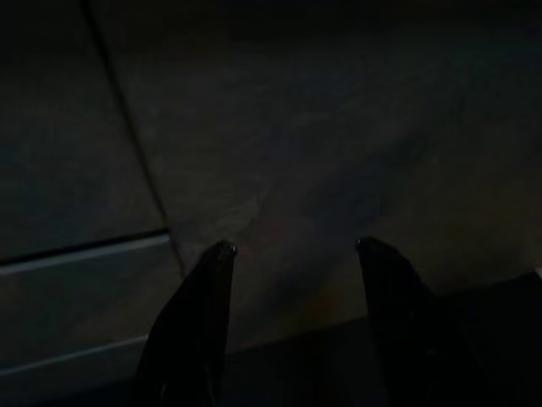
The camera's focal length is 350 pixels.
I want to know how far the point at 232,179 is from the camera.
Answer:
That's 19.6 cm.
What's the camera's distance to the point at 218,144?
Answer:
The camera is 17.6 cm from the point at 218,144.
camera to the point at 140,152 distance pls
Answer:
Roughly 17.0 cm from the viewpoint.
need distance the point at 273,181 to the point at 218,144
Answer:
Roughly 4.3 cm.
Compare the depth of the point at 177,98 and the point at 267,203; which is closer to the camera?
Answer:
The point at 177,98 is closest.
How far from the camera would you say the point at 225,192 is?
Answer:
It's 20.4 cm away.
I want to know how far the point at 273,181 is from the camera.
Answer:
Approximately 20.5 cm.
How distant is the point at 140,152 from the point at 232,179?
Answer:
About 5.1 cm.
